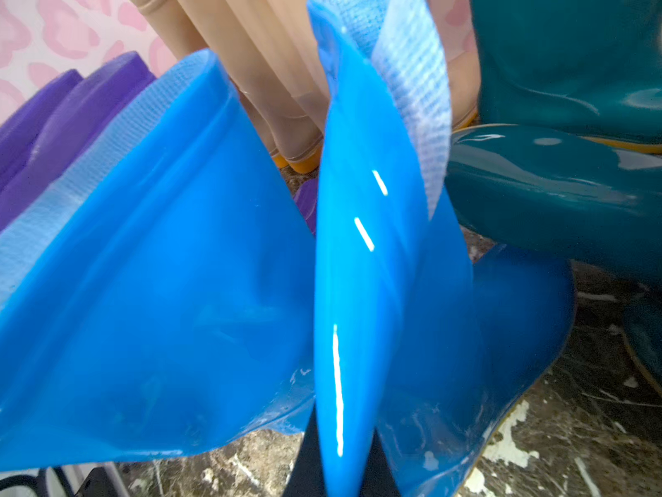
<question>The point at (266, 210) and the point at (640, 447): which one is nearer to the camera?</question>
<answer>That's the point at (266, 210).</answer>
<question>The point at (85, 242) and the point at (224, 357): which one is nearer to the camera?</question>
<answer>That's the point at (85, 242).</answer>
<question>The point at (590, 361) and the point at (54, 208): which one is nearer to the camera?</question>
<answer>That's the point at (54, 208).</answer>
